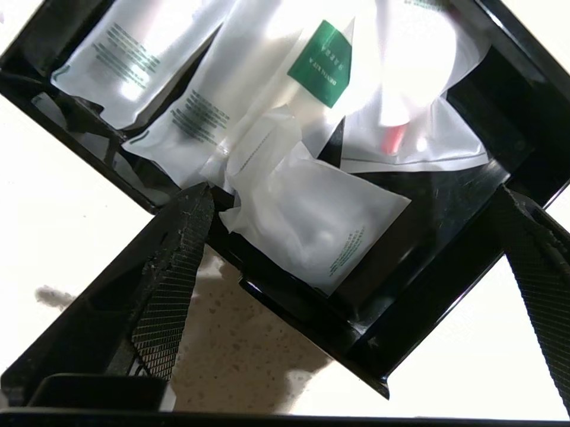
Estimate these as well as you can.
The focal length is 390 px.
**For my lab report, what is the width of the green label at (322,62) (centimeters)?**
2.5 centimeters.

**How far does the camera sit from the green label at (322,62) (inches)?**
6.8 inches.

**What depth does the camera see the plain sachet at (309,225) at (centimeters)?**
17.7 centimeters.

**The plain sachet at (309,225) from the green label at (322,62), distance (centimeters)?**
7.4 centimeters.

